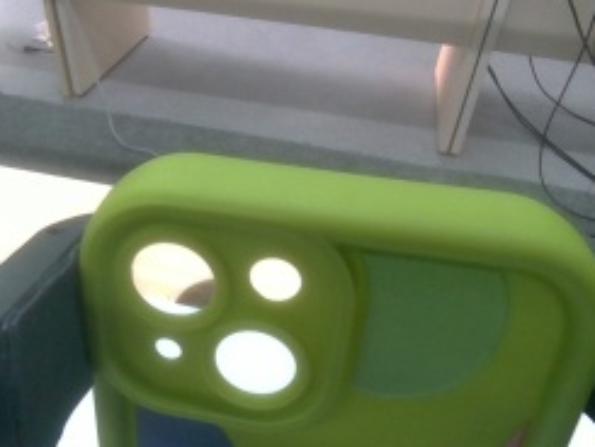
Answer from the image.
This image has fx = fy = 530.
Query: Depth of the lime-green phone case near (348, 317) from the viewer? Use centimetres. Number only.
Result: 7.7
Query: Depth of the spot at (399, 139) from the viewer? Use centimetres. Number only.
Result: 162.9
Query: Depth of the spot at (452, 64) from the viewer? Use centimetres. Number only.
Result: 157.0
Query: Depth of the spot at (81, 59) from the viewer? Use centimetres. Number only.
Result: 161.3
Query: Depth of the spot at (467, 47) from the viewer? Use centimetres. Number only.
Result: 139.8
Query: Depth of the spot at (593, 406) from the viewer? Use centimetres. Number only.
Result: 8.6
